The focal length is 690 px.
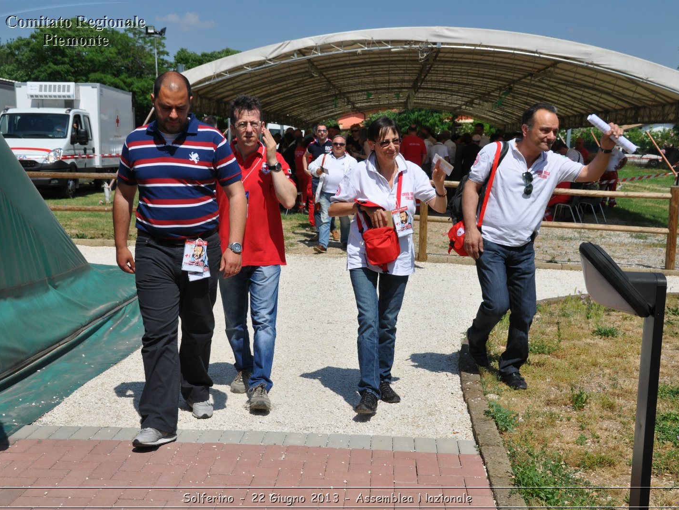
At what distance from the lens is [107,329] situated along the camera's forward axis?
638cm

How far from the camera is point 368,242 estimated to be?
14.3 feet

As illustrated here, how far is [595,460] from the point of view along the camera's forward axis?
3.88 metres

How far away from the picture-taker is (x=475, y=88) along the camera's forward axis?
80.0ft

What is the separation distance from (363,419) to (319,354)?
1.56 m

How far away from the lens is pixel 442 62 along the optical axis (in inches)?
744

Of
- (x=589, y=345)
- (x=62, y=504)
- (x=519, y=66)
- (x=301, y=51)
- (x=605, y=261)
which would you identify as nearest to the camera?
(x=605, y=261)

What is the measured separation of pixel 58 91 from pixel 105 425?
19227 mm

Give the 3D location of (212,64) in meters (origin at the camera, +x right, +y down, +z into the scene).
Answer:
(-2.73, -4.11, 14.85)

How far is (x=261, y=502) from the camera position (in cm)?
332

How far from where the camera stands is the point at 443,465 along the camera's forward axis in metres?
3.80

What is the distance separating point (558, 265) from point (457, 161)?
8.03 m

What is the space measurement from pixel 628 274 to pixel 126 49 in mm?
57586

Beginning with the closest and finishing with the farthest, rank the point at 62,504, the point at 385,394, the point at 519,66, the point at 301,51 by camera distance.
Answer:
1. the point at 62,504
2. the point at 385,394
3. the point at 301,51
4. the point at 519,66

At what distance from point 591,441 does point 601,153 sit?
1.84 m

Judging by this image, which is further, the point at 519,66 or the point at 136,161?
the point at 519,66

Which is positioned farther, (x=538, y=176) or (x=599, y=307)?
(x=599, y=307)

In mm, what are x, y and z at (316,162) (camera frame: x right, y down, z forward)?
(-350, -1405, 10488)

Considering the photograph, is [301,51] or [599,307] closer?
[599,307]

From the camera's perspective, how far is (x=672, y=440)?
167 inches

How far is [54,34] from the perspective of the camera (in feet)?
132

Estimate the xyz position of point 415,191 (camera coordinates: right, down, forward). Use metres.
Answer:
(0.51, -0.43, 4.63)

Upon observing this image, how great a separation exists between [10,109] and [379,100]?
55.2ft
